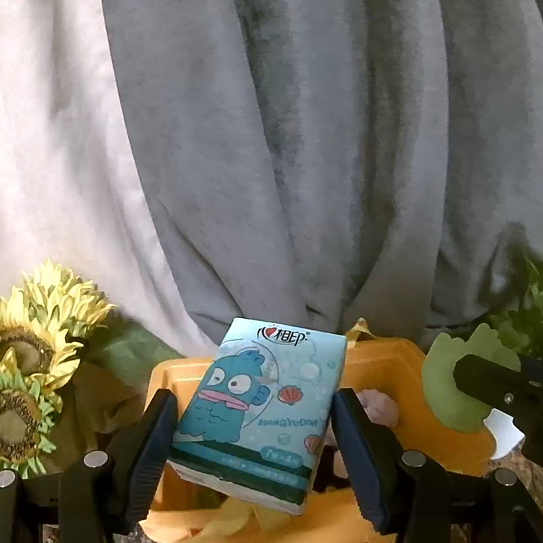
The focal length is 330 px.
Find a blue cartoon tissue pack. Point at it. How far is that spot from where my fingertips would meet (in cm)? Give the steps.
Where the fingertips would meet: pixel (253, 396), depth ≈ 13.1 cm
Blue cartoon tissue pack: pixel (251, 409), depth ≈ 11.1 cm
Forward = object depth - fingertip depth = 11.1 - 13.1 = -2.0 cm
Right of the fingertips ≈ -0.1 cm
Down from the fingertips ≈ 0.0 cm
Distance = √(forward² + right² + down²) = √((-2.0)² + (-0.1)² + 0.0²) = 2.0 cm
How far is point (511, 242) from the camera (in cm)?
31.9
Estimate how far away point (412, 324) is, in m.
0.38
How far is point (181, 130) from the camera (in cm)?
26.5
